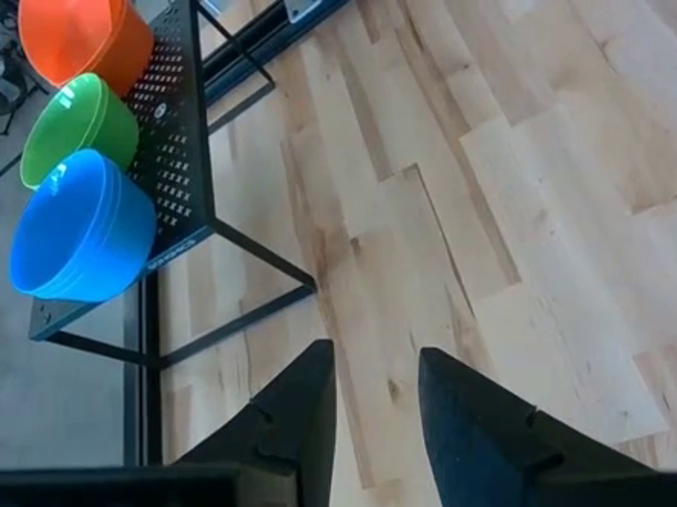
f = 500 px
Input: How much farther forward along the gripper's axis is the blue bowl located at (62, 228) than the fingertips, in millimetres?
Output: 313
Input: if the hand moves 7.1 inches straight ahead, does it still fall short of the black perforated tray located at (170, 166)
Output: yes
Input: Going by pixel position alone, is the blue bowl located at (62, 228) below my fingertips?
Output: no
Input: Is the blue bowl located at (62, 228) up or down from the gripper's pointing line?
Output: down
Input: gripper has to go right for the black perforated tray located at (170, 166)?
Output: no
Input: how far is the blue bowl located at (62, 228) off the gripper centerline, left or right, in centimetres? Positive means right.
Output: -24.3
